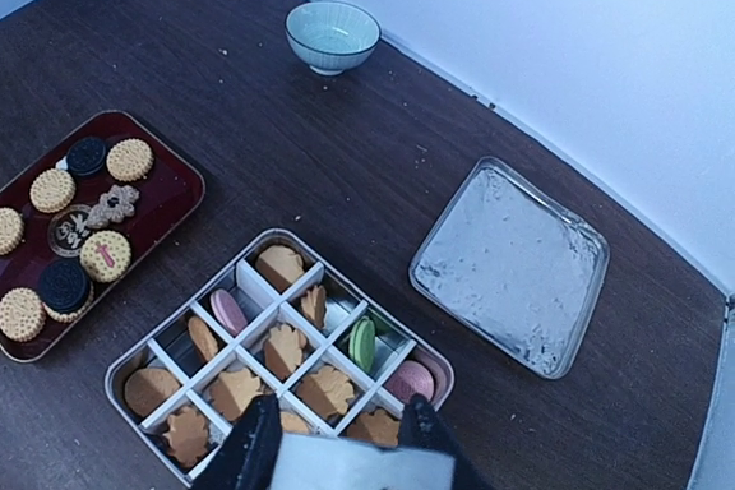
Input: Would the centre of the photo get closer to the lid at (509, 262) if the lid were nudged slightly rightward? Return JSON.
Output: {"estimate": "no"}
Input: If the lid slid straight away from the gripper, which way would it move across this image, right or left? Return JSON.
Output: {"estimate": "right"}
